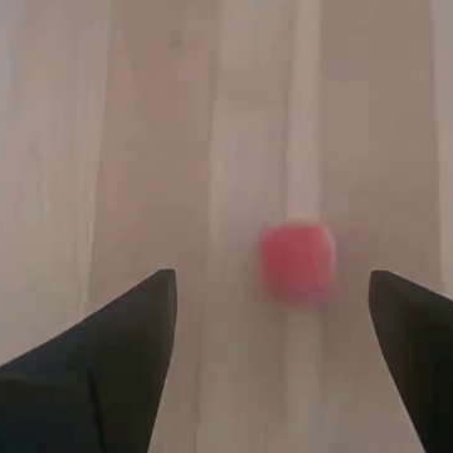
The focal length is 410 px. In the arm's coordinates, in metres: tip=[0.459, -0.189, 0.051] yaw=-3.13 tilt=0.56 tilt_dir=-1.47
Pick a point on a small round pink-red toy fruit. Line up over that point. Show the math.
Small round pink-red toy fruit: pixel (296, 246)
Going straight down, the gripper lands at: (260, 298)
Offset right in the image ~ 0.014 m
Offset up in the image ~ 0.020 m
Image right, in the arm's axes = (cos(yaw), sin(yaw)) = (cos(-3.13), sin(-3.13)) = (-1.000, -0.012)
Image up, in the arm's axes = (-sin(yaw), cos(yaw)) = (0.012, -1.000)
Move = offset right * image right + offset up * image up = 0.014 * (-1.000, -0.012) + 0.020 * (0.012, -1.000) = (-0.014, -0.020) m
Target = tip + move = (0.459, -0.189) + (-0.014, -0.020) = (0.445, -0.209) m
Distance to move = sqrt((-0.014)**2 + (-0.020)**2) = 0.024 m
Lined up before moving (within 0.02 m)? 0.024 >= 0.02, so no
